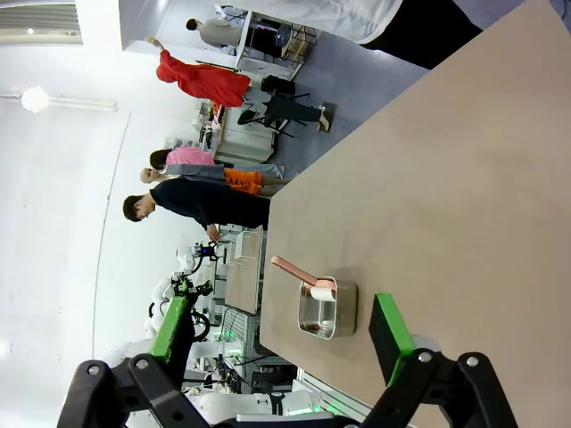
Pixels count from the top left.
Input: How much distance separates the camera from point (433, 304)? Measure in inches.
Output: Its depth is about 17.3 inches.
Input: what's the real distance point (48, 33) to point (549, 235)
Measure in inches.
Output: Best guess: 196.2 inches.
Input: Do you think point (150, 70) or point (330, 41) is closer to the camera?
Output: Point (330, 41), by the look of it.
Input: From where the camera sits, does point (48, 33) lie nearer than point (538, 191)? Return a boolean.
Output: false
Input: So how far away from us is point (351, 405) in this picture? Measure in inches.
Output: Approximately 31.6 inches.
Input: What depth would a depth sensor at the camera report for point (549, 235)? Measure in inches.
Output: It's about 11.0 inches away.
